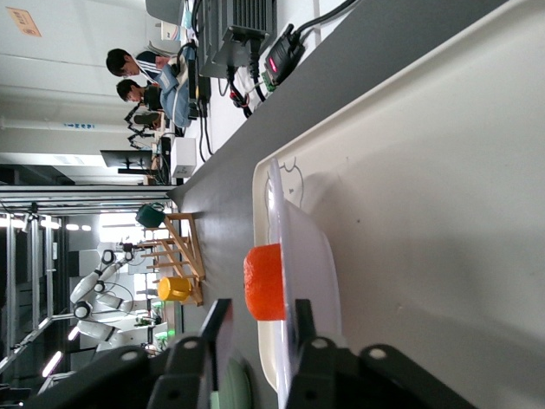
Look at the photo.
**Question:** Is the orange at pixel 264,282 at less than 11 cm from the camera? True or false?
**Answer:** False

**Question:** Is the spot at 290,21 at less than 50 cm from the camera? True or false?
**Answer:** True

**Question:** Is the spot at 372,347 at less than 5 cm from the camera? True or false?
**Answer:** False

